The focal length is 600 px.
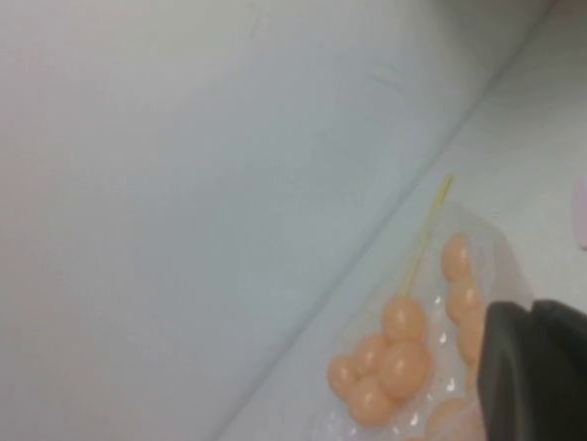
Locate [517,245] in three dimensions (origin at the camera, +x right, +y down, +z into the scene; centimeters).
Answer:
(19.0, 2.1, 51.1)

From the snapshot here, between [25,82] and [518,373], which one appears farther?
[25,82]

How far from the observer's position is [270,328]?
0.821 metres

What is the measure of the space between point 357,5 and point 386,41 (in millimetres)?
52

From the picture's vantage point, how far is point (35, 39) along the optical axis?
639mm

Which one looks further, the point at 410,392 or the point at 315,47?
the point at 315,47

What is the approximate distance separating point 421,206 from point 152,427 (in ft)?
1.595

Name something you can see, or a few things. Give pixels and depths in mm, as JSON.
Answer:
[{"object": "box", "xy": [505, 255], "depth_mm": 484}]

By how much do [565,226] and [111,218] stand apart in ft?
1.636

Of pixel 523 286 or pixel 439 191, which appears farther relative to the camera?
pixel 439 191

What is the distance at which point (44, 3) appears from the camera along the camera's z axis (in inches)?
24.69

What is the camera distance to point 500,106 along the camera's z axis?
67.8 cm

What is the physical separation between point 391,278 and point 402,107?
0.207 m

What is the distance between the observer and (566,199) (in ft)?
1.570

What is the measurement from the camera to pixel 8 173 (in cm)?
68.7

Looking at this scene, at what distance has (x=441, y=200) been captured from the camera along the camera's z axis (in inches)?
27.17

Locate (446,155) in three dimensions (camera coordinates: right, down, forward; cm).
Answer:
(19.1, -8.1, 75.6)

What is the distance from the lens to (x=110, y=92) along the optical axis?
669 mm
